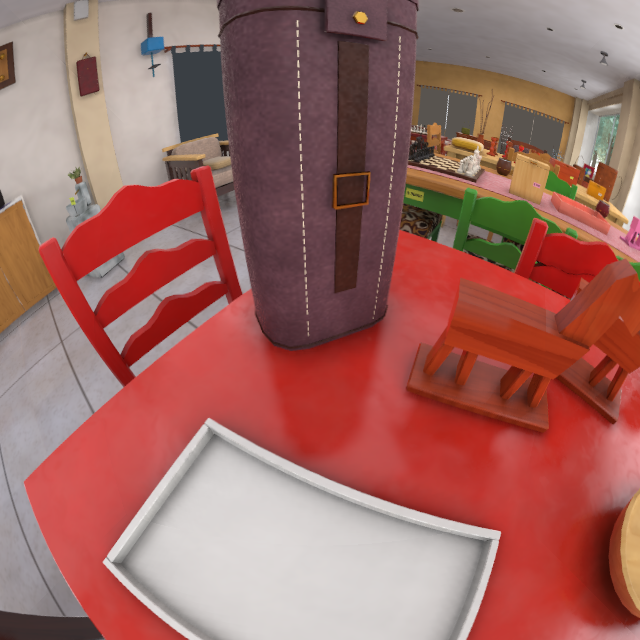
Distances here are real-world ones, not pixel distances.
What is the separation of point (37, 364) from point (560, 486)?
2.221 metres

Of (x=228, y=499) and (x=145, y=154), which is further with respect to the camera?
(x=145, y=154)

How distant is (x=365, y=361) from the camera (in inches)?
12.57

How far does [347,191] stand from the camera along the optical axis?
22.3cm

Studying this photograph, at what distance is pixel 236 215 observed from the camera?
2469 millimetres

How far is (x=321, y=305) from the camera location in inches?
11.74

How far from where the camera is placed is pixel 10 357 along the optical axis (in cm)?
116.6

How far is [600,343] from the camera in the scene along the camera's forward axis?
0.227 m

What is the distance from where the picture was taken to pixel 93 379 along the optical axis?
111.6cm

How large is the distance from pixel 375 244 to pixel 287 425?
7.75 inches

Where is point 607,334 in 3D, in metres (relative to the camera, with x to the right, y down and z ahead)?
(0.337, 0.017, 0.215)

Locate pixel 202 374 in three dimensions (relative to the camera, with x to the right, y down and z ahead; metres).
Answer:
(-0.134, 0.062, 0.305)

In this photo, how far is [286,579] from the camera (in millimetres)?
153

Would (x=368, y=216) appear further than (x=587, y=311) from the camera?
Yes

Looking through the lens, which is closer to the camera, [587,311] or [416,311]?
[587,311]

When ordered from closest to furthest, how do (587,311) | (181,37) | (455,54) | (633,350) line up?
(587,311) < (633,350) < (181,37) < (455,54)

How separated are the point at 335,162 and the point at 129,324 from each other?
64.88 inches

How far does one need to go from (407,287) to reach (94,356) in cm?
160.5

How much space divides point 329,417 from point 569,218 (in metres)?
1.214

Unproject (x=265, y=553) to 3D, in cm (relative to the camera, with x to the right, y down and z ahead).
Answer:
(-4.2, 18.1, 16.8)

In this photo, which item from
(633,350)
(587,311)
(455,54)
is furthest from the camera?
(455,54)

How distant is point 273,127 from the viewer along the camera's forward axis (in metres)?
0.171

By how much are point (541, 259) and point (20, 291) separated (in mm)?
3000
